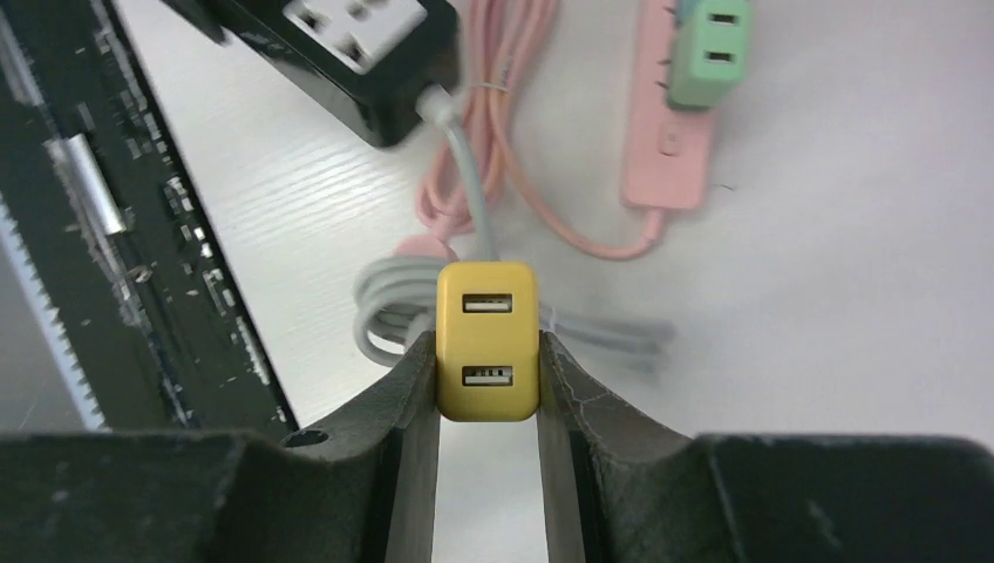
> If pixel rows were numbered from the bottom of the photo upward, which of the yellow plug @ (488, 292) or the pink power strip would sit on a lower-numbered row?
the yellow plug
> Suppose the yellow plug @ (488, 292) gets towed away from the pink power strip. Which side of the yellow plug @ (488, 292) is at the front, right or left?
left
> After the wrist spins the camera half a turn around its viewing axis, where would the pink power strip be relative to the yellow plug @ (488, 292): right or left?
left
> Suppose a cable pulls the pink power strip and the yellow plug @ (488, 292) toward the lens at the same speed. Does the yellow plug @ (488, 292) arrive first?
yes
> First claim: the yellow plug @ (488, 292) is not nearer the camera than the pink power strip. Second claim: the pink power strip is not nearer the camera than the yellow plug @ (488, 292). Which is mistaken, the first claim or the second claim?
the first claim
